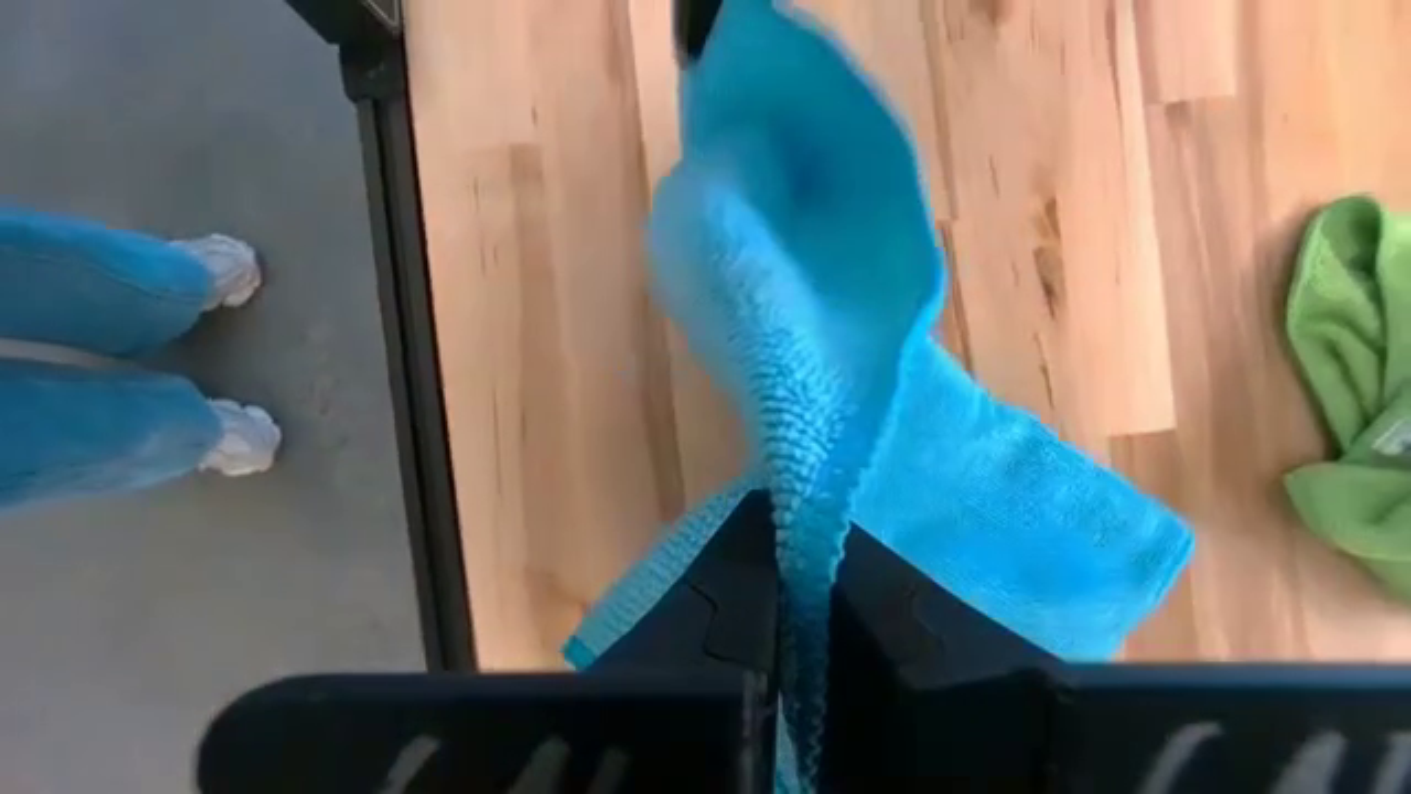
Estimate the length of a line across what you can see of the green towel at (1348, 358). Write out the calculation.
True size ≈ 15.6 cm
Edge pixels: (1348, 199), (1348, 552)
Apparent size = 552 - 199 = 353 px
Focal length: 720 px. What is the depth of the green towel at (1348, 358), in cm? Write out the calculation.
Depth = focal length × true size / apparent size = 720 × 15.6 / 353 = 31.8 cm
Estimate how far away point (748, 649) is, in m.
0.06
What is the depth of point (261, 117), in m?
1.04
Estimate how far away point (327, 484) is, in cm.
106.8
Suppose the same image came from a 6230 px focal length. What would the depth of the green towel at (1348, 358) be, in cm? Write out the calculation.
Depth = focal length × true size / apparent size = 6230 × 15.6 / 353 = 275.3 cm
